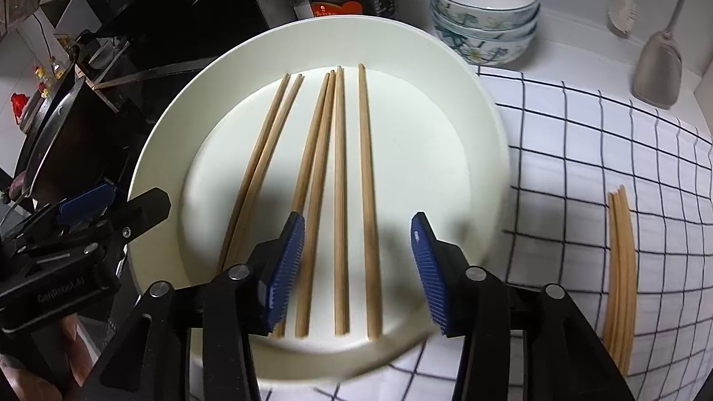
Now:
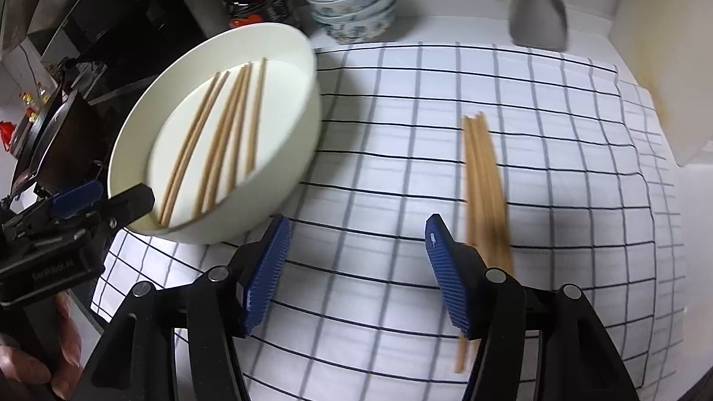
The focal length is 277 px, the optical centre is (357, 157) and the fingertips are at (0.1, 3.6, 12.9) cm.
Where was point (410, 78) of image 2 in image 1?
[555, 129]
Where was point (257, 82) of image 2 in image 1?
[358, 98]
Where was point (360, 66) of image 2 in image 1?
[501, 103]
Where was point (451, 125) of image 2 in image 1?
[598, 200]
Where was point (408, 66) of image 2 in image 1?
[553, 113]
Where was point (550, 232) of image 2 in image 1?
[657, 318]
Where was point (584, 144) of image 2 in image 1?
[688, 225]
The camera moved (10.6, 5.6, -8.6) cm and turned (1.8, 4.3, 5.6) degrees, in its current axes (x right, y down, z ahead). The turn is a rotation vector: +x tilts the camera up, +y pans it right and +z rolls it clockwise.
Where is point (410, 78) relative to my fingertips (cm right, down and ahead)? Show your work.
Same point in image 1: (555, 129)
Lens distortion: too large to triangulate
Estimated depth ≈ 30.8 cm
Right of the camera ≈ 6.2 cm
Down from the camera ≈ -9.2 cm
Offset = (right, down, depth) - fingertips = (6.2, -9.2, 30.8) - (0.1, 3.6, 12.9) = (6.1, -12.8, 17.9) cm
Between the fingers? no
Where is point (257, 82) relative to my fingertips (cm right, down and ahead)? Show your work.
Same point in image 1: (358, 98)
Lens distortion: too large to triangulate
Estimated depth ≈ 32.6 cm
Right of the camera ≈ -12.7 cm
Down from the camera ≈ -9.5 cm
Offset = (right, down, depth) - fingertips = (-12.7, -9.5, 32.6) - (0.1, 3.6, 12.9) = (-12.8, -13.1, 19.7) cm
Between the fingers? no
